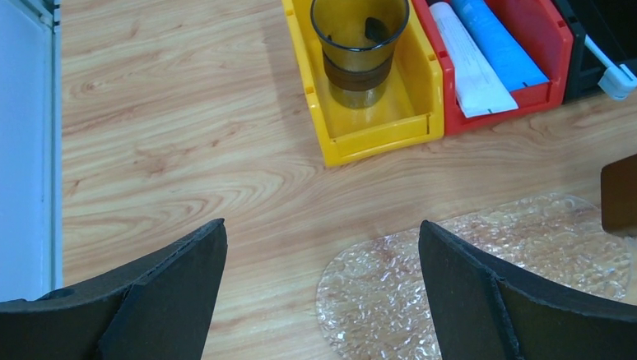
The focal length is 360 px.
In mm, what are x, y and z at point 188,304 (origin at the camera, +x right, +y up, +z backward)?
(-39, -38, -107)

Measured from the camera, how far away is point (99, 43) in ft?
1.481

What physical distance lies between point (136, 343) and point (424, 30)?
0.339 meters

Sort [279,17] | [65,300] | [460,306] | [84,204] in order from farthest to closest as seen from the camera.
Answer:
[279,17] → [84,204] → [460,306] → [65,300]

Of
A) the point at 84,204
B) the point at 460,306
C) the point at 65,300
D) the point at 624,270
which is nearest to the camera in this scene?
the point at 65,300

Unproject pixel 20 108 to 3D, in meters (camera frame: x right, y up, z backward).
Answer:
(-0.367, 0.088, -0.443)

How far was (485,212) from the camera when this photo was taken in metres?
0.346

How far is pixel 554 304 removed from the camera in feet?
0.221

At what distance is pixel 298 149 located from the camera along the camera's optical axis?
385 mm

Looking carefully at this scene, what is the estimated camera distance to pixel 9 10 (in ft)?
1.523

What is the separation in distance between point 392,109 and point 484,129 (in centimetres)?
9.8

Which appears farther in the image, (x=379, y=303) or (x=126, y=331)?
(x=379, y=303)

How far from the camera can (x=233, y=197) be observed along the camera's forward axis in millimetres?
374

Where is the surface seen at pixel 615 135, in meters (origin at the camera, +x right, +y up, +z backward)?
(0.307, 0.046, -0.359)

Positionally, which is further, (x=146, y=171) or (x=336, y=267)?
(x=146, y=171)

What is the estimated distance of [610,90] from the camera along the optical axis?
326 mm

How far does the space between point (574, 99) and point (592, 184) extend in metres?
0.096

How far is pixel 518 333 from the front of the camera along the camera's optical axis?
0.073 metres

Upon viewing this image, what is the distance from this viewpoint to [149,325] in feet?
0.272

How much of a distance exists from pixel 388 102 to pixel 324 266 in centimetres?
19.0

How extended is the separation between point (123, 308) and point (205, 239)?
0.161 ft

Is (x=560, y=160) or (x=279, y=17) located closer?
(x=560, y=160)
